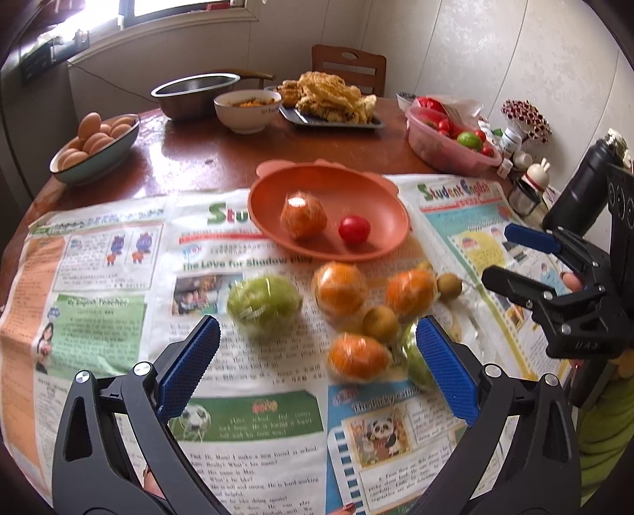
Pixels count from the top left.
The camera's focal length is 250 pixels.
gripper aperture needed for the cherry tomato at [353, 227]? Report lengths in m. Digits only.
0.030
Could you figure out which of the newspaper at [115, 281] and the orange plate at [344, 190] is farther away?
orange plate
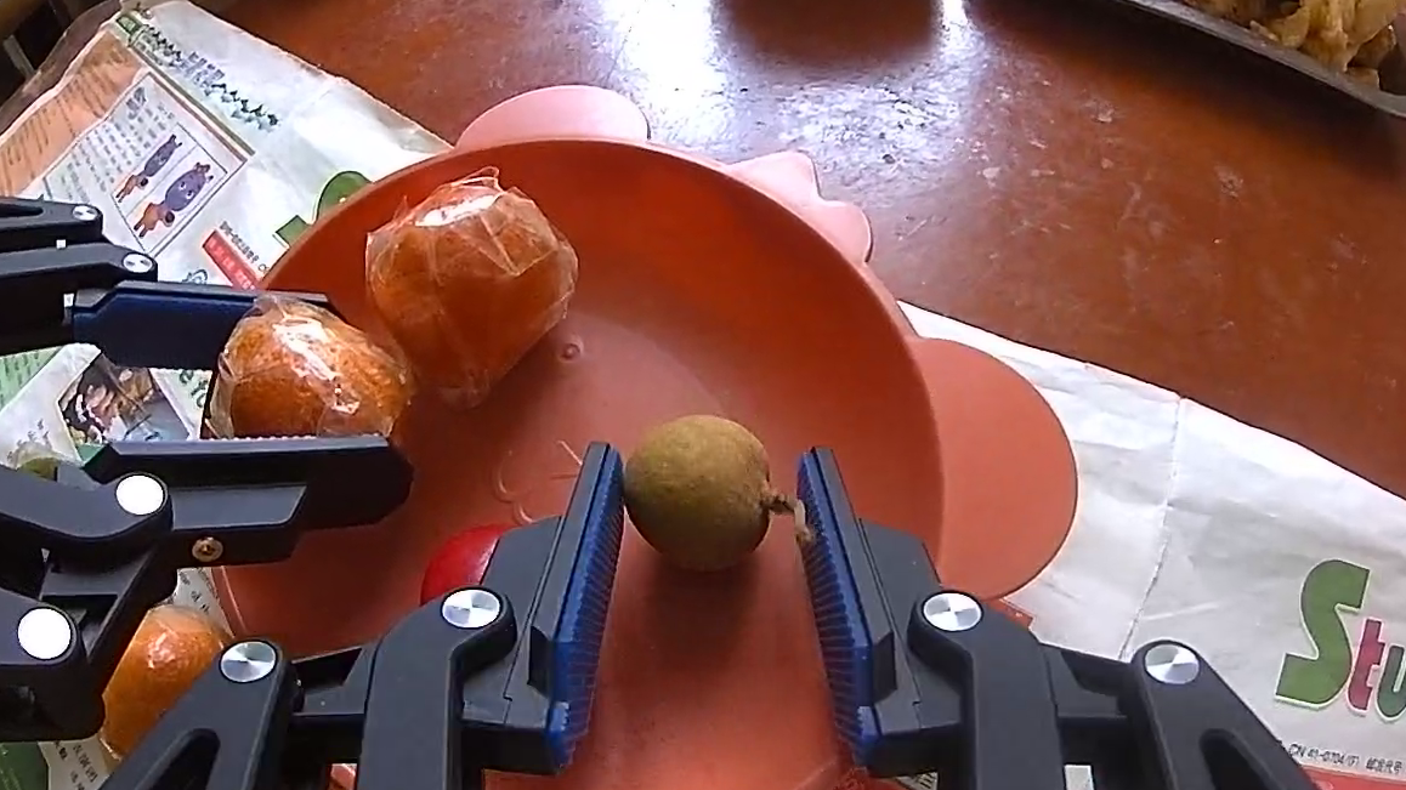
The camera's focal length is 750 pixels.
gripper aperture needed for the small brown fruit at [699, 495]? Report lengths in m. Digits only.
0.026
